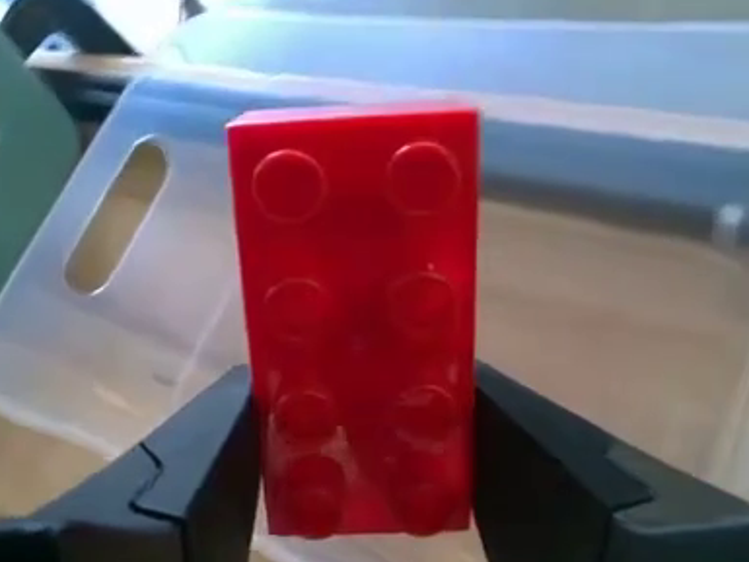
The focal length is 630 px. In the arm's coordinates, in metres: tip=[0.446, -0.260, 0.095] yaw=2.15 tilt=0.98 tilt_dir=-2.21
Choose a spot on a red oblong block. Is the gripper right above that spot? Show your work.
Red oblong block: at (353, 317)
Going straight down, the gripper lands at: (362, 388)
Offset right in the image ~ 0.009 m
Offset up in the image ~ 0.000 m
Image right, in the arm's axes = (cos(yaw), sin(yaw)) = (cos(2.15), sin(2.15)) = (-0.547, 0.837)
Image up, in the arm's axes = (-sin(yaw), cos(yaw)) = (-0.837, -0.547)
Move = offset right * image right + offset up * image up = 0.009 * (-0.547, 0.837) + 0.000 * (-0.837, -0.547) = (-0.005, 0.008) m
New position = tip + move = (0.446, -0.260) + (-0.005, 0.008) = (0.441, -0.252) m
Length of the move = sqrt((-0.005)**2 + 0.008**2) = 0.009 m
Lined up (within 0.02 m)? 0.009 < 0.02, so yes
